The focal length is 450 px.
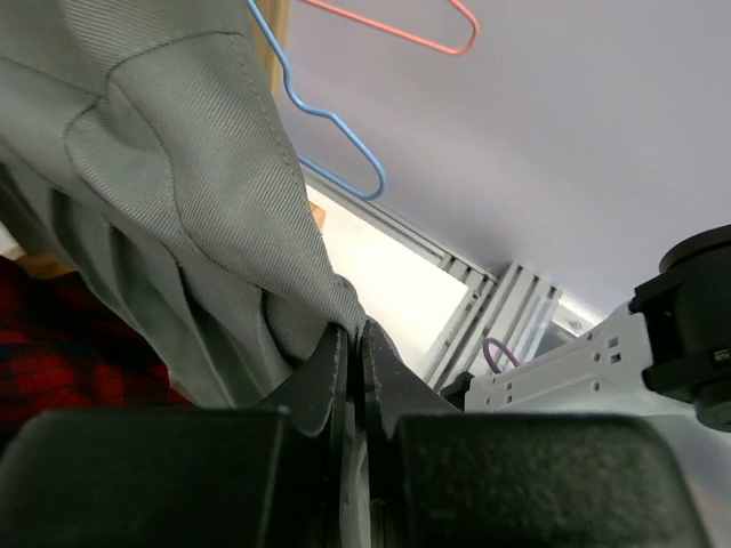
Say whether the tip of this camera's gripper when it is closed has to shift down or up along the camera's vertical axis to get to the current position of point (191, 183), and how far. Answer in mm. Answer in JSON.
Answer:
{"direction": "up", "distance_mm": 48}

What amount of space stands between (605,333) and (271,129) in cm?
24.1

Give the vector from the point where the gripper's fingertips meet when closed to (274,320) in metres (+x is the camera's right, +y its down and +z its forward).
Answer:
(-0.030, -0.005, 0.005)

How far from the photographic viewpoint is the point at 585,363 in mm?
287

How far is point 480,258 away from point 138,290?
597 mm

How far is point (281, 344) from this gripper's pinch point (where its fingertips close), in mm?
29

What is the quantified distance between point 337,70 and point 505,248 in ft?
1.194

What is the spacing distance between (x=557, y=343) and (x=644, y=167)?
268mm

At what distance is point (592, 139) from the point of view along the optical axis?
50.2 centimetres

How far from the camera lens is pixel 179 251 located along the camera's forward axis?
0.474ft

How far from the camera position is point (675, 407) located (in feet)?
0.782

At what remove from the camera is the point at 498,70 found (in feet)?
1.662

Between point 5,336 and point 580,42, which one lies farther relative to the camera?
point 580,42

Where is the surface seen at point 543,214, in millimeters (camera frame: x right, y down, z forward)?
(240, -88, 607)

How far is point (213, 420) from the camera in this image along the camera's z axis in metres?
0.035

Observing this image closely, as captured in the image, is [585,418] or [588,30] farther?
[588,30]

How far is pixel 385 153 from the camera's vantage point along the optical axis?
2.259ft

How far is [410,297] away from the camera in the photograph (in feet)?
2.105

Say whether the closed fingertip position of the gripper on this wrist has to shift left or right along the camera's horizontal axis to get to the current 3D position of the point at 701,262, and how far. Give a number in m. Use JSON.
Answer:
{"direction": "right", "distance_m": 0.175}

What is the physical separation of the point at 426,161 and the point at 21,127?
0.559 meters

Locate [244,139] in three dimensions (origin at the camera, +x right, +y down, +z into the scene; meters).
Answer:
(-0.038, -0.043, 0.137)

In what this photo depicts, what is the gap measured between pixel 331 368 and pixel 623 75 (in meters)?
0.485

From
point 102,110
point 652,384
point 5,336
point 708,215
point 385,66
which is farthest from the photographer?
point 385,66

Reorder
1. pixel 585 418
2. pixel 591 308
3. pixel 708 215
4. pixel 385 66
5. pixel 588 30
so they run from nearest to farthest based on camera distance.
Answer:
pixel 585 418 → pixel 588 30 → pixel 708 215 → pixel 385 66 → pixel 591 308

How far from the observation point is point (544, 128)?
1.719ft

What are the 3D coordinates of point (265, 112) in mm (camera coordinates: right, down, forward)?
(-32, -52, 139)

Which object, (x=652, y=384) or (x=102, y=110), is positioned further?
(x=652, y=384)
